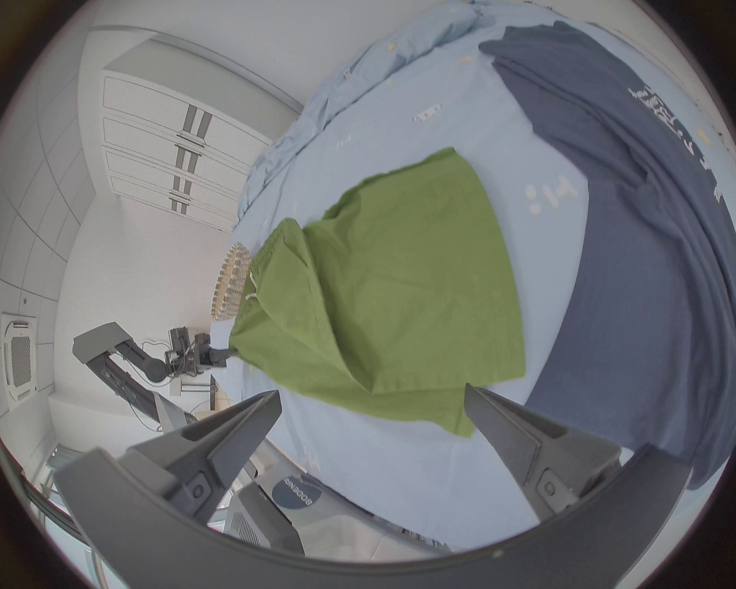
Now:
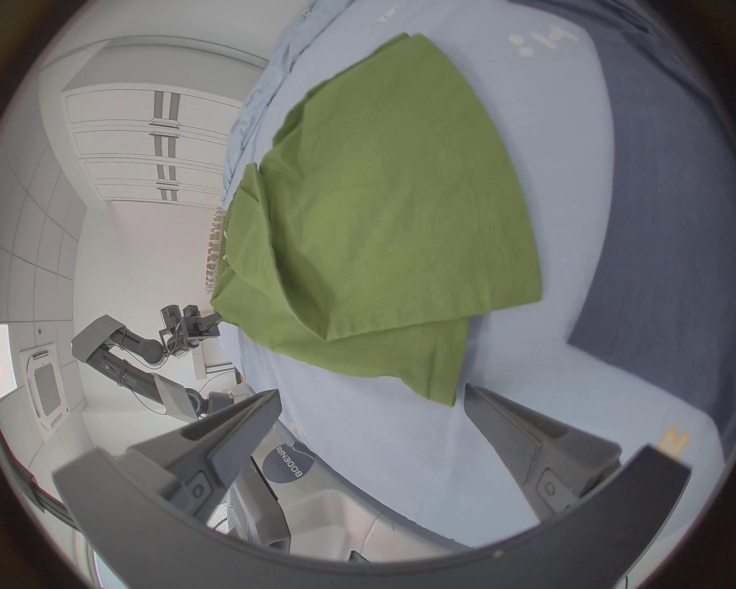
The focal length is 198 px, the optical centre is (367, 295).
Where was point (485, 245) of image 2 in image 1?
[496, 345]
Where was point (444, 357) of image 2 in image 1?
[466, 409]
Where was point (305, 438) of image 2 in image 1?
[318, 471]
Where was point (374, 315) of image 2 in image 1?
[416, 379]
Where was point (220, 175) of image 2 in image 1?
[233, 200]
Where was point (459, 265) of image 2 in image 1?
[479, 355]
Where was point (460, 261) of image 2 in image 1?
[480, 352]
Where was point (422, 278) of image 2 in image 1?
[455, 359]
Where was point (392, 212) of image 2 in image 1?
[436, 310]
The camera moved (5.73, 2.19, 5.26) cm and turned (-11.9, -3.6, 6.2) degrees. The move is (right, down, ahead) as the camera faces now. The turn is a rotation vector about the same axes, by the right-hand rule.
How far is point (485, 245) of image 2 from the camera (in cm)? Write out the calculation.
Same point in image 1: (496, 345)
Lens distortion: too large to triangulate
Depth ≈ 7.9 cm
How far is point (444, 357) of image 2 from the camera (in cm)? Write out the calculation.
Same point in image 1: (466, 409)
Lens distortion: too large to triangulate
Depth ≈ 9.2 cm
